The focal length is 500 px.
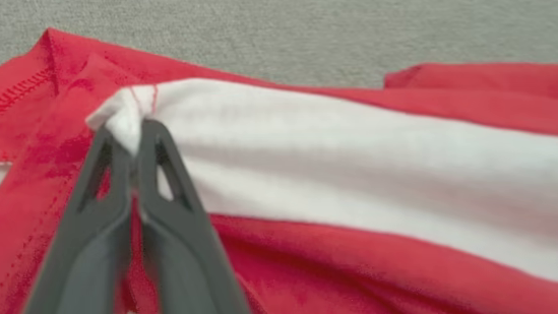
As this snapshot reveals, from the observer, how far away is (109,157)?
0.301 feet

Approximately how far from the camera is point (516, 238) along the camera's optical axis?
0.420 feet

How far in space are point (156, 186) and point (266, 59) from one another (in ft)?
0.40

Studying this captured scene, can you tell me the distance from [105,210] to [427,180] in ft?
0.24

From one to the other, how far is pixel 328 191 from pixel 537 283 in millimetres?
46

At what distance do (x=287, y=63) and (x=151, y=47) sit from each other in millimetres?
53

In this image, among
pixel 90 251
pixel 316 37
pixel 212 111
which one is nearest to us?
pixel 90 251

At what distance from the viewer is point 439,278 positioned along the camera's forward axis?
0.12m

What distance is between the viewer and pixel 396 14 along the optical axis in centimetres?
25.7

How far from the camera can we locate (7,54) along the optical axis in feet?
0.52

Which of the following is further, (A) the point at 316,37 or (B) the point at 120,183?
(A) the point at 316,37

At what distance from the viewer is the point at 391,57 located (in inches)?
8.86

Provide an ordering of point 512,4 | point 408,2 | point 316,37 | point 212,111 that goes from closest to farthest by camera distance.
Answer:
point 212,111 → point 316,37 → point 408,2 → point 512,4

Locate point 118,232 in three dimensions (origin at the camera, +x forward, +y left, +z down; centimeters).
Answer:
(7.6, 2.5, 1.2)

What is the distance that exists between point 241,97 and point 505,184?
0.06 m

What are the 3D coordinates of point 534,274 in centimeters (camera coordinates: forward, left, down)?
(12.7, -5.4, 2.5)

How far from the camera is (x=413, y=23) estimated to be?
25.3 centimetres

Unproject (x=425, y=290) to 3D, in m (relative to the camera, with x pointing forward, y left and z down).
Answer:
(0.118, -0.029, 0.027)

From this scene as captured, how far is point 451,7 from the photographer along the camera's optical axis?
27.8cm

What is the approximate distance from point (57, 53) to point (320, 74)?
0.10 m

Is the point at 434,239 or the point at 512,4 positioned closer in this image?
the point at 434,239

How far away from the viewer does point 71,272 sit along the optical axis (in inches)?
2.61

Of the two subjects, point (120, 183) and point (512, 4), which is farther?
point (512, 4)
